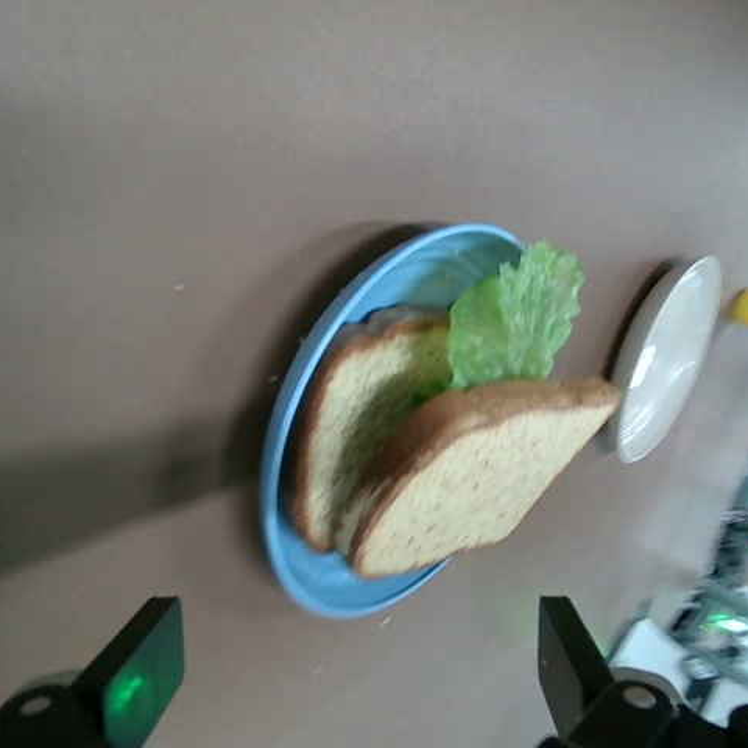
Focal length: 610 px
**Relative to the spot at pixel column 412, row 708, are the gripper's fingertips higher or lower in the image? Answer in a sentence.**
The gripper's fingertips are higher in the image.

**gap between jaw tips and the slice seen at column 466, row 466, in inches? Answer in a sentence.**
The Euclidean distance from the gripper fingertips to the slice seen at column 466, row 466 is 4.0 in.

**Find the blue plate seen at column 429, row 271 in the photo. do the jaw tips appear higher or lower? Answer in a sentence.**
In the photo, the jaw tips appear lower than the blue plate seen at column 429, row 271.

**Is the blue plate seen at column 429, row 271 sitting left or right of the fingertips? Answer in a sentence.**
The blue plate seen at column 429, row 271 lies to the gripper's right.

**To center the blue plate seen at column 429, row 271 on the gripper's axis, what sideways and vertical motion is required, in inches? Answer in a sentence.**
Aligning the claw with the blue plate seen at column 429, row 271 in the gripper frame takes 0.9 in right and 4.0 in up.

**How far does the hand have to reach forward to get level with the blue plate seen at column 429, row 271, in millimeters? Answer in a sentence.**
The forward distance from the fingertips along the approach axis to the blue plate seen at column 429, row 271 is 128 mm.

